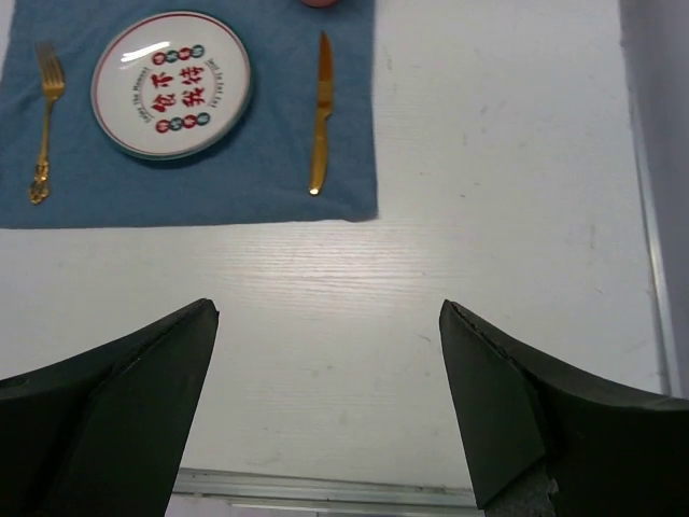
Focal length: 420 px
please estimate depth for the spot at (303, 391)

The spot at (303, 391) sits about 43.3cm away.

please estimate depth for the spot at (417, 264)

The spot at (417, 264) sits about 45.3cm away.

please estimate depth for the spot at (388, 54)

The spot at (388, 54) sits about 51.0cm away.

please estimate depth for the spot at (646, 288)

The spot at (646, 288) sits about 43.2cm away.

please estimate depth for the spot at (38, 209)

The spot at (38, 209) sits about 49.2cm away.

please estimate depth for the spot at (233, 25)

The spot at (233, 25) sits about 52.8cm away.

